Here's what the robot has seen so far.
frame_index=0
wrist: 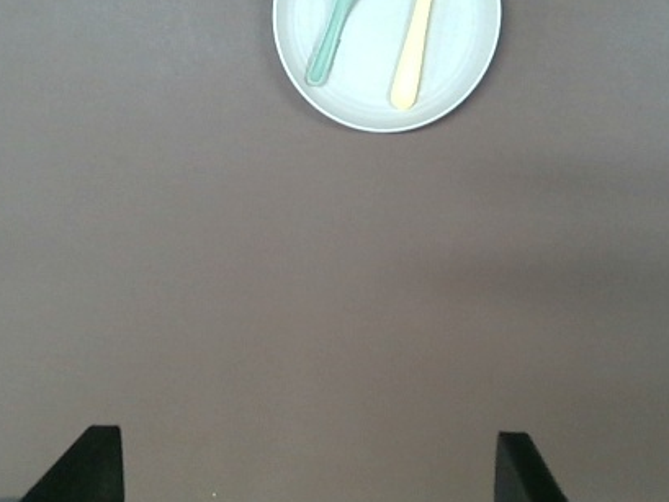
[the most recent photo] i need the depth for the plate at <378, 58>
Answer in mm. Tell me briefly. It's 578 mm away.
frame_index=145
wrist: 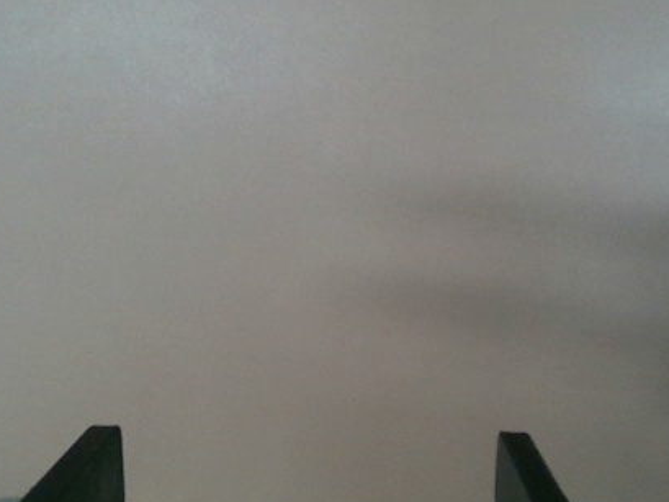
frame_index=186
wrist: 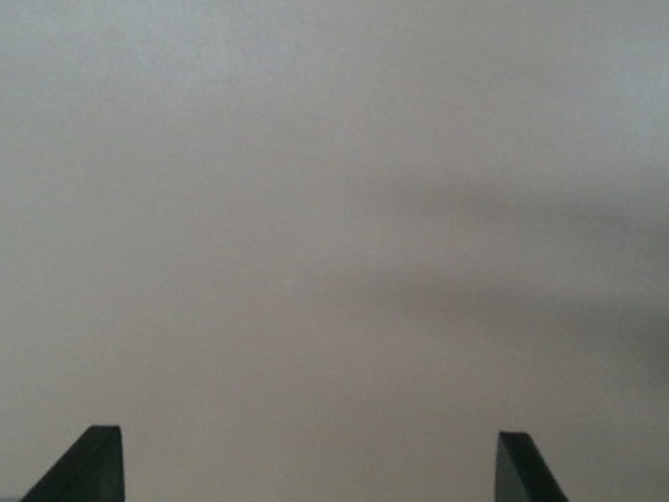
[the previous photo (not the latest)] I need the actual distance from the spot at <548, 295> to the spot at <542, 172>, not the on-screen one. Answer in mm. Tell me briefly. Close to 122 mm.
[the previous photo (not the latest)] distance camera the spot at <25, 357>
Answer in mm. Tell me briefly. Roughly 653 mm.
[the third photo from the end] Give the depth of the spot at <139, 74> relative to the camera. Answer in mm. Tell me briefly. That's 599 mm.
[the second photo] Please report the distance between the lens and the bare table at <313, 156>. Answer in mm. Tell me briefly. Roughly 602 mm.
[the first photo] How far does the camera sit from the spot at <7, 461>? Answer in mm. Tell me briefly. That's 718 mm.
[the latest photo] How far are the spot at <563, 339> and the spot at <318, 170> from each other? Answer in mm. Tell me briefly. Roughly 301 mm in a straight line.
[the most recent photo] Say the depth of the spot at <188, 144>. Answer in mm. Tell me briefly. 607 mm.
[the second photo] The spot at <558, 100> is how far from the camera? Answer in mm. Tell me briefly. Around 585 mm.
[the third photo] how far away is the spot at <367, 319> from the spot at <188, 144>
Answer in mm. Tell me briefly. ~245 mm
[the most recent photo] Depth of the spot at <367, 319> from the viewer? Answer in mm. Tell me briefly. I'd estimate 642 mm.
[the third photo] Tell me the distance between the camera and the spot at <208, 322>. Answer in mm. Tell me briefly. Estimated at 647 mm.
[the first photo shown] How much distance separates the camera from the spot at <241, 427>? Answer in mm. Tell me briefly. Maybe 685 mm.
